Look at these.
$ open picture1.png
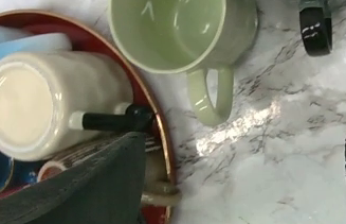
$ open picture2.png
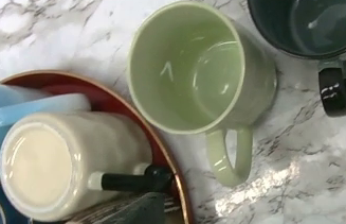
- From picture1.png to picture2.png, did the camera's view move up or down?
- up
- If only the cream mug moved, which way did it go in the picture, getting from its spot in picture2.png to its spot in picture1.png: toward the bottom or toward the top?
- toward the top
